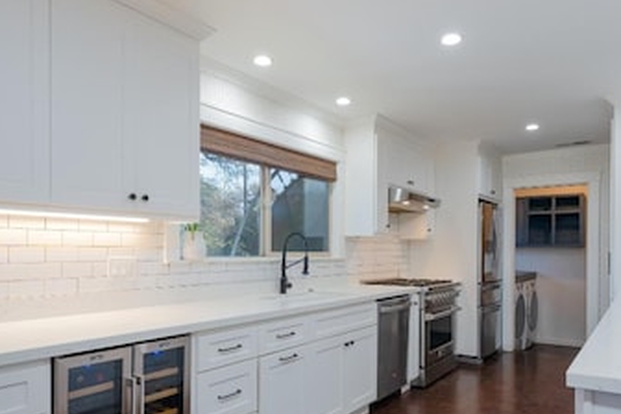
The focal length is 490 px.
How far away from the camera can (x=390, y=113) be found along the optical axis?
14.3ft

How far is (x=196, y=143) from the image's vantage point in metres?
2.64

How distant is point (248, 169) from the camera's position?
142 inches

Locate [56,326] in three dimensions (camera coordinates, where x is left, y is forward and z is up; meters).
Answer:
(1.06, 2.01, -0.50)

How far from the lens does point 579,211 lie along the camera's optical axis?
6.16 metres

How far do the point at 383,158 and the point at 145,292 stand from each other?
2555 millimetres

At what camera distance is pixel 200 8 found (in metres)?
2.53

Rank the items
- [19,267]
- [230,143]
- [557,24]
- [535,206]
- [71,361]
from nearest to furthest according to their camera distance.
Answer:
[71,361] → [19,267] → [557,24] → [230,143] → [535,206]

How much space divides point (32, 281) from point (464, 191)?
4.33 metres

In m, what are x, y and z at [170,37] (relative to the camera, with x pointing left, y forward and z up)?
(0.69, 2.54, 0.83)

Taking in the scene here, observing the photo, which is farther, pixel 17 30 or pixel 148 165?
pixel 148 165

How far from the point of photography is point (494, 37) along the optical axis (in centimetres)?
284

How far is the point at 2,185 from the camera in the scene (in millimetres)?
1864

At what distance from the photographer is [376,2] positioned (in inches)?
97.6

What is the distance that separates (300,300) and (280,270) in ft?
2.00

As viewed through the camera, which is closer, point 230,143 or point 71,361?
point 71,361

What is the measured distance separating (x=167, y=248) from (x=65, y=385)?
123cm

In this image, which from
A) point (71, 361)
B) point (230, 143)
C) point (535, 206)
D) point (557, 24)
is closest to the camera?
point (71, 361)

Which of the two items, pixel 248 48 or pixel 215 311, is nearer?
pixel 215 311

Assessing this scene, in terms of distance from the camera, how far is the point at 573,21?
8.67 feet

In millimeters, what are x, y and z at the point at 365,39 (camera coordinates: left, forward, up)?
(-314, 2892, 936)

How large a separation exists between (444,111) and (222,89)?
6.60 feet

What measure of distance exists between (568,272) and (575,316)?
0.58 metres
